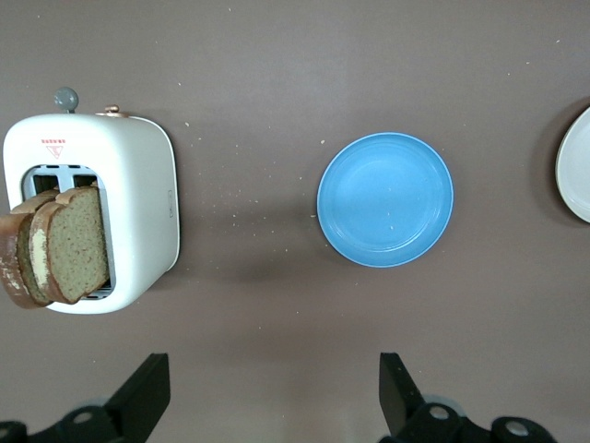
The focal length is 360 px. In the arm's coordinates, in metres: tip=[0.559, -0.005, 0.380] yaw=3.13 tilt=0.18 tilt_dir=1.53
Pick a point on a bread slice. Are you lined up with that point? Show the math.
Bread slice: pixel (66, 242)
Going straight down, the gripper lands at: (292, 198)
Error right in the picture ≈ -0.210 m
Error up in the picture ≈ 0.003 m
Picture right, in the arm's axes = (cos(yaw), sin(yaw)) = (cos(3.13), sin(3.13)) = (-1.000, 0.012)
Picture up, in the arm's axes = (-sin(yaw), cos(yaw)) = (-0.012, -1.000)
Move = error right · picture right + error up · picture up = -0.210 · (-1.000, 0.012) + 0.003 · (-0.012, -1.000) = (0.210, -0.006) m
Target = tip + move = (0.559, -0.005) + (0.210, -0.006) = (0.769, -0.011) m
Length of the move = √(0.210² + (-0.006)²) = 0.210 m
Lined up (within 0.02 m)? 0.210 ≥ 0.02, so no
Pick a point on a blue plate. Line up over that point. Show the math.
Blue plate: pixel (385, 189)
Going straight down, the gripper lands at: (292, 198)
Error right in the picture ≈ 0.140 m
Error up in the picture ≈ 0.012 m
Picture right, in the arm's axes = (cos(yaw), sin(yaw)) = (cos(3.13), sin(3.13)) = (-1.000, 0.012)
Picture up, in the arm's axes = (-sin(yaw), cos(yaw)) = (-0.012, -1.000)
Move = error right · picture right + error up · picture up = 0.140 · (-1.000, 0.012) + 0.012 · (-0.012, -1.000) = (-0.140, -0.010) m
Target = tip + move = (0.559, -0.005) + (-0.140, -0.010) = (0.419, -0.015) m
Length of the move = √((-0.140)² + (-0.010)²) = 0.140 m
Lined up already (within 0.02 m)? 0.140 ≥ 0.02, so no
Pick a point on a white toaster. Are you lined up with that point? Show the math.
White toaster: pixel (120, 151)
Going straight down, the gripper lands at: (292, 198)
Error right in the picture ≈ -0.176 m
Error up in the picture ≈ 0.083 m
Picture right, in the arm's axes = (cos(yaw), sin(yaw)) = (cos(3.13), sin(3.13)) = (-1.000, 0.012)
Picture up, in the arm's axes = (-sin(yaw), cos(yaw)) = (-0.012, -1.000)
Move = error right · picture right + error up · picture up = -0.176 · (-1.000, 0.012) + 0.083 · (-0.012, -1.000) = (0.175, -0.085) m
Target = tip + move = (0.559, -0.005) + (0.175, -0.085) = (0.734, -0.090) m
Length of the move = √(0.175² + (-0.085)²) = 0.195 m
Lined up (within 0.02 m)? 0.195 ≥ 0.02, so no
